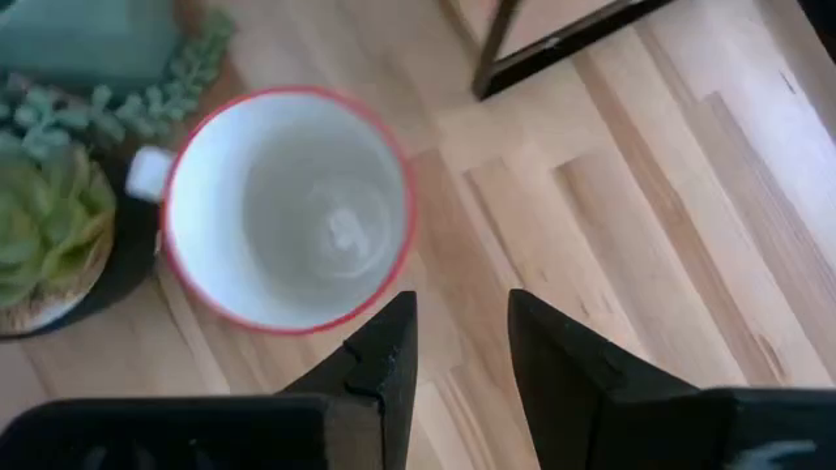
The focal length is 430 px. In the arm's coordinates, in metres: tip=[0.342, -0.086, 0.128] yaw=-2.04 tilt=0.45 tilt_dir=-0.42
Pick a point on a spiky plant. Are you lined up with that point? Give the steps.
Spiky plant: at (56, 193)
Spot straight below the gripper: (449, 289)
Gap right in the picture ≈ -0.165 m
Gap up in the picture ≈ 0.041 m
Picture right, in the arm's axes = (cos(yaw), sin(yaw)) = (cos(-2.04), sin(-2.04)) = (-0.452, -0.892)
Picture up, in the arm's axes = (-sin(yaw), cos(yaw)) = (0.892, -0.452)
Move = gap right * picture right + gap up * picture up = -0.165 * (-0.452, -0.892) + 0.041 * (0.892, -0.452) = (0.111, 0.129) m
Target = tip + move = (0.342, -0.086) + (0.111, 0.129) = (0.453, 0.043) m
Distance to move = sqrt(0.111^2 + 0.129^2) = 0.170 m
Lined up (within 0.02 m)? 0.170 >= 0.02, so no
